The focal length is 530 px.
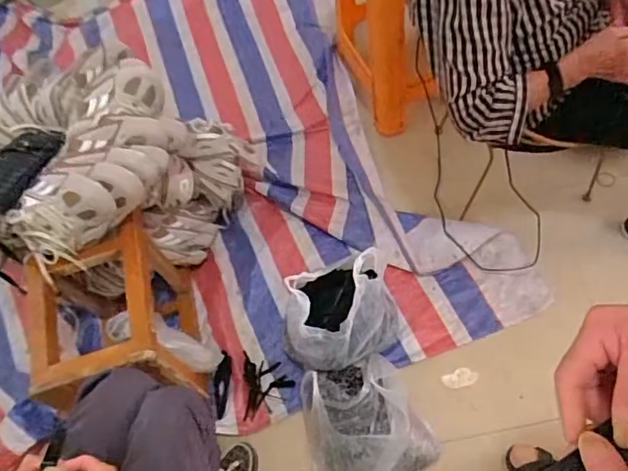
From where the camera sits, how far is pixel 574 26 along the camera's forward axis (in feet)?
3.165

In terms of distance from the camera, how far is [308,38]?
1.855m

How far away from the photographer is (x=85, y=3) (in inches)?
87.75

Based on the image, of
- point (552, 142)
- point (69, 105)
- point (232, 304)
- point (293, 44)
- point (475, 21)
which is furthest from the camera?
point (293, 44)

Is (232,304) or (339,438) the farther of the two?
(232,304)

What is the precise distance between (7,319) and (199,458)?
815 millimetres

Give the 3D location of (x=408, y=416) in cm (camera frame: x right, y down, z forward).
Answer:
(20.1, 38.3, 107.1)

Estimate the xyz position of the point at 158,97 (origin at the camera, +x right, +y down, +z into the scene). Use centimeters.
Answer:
(-33.2, -29.8, 129.1)

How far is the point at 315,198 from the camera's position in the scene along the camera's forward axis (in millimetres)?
1514

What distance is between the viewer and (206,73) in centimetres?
186.0

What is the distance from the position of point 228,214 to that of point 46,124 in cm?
44.4

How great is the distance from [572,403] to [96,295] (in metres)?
1.250

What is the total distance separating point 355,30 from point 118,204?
0.890 meters

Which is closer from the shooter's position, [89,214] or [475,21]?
[475,21]

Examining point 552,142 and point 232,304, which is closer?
point 552,142

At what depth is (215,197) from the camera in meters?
1.380

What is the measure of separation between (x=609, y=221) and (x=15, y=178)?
1371mm

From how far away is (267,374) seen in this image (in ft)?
4.150

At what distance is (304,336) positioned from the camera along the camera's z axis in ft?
3.704

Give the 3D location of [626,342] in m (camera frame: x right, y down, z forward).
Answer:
(0.173, 0.059, 0.269)

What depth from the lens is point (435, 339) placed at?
123.3 centimetres

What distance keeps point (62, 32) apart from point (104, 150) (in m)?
1.132

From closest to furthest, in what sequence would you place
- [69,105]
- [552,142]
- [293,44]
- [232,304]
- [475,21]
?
[475,21]
[552,142]
[69,105]
[232,304]
[293,44]
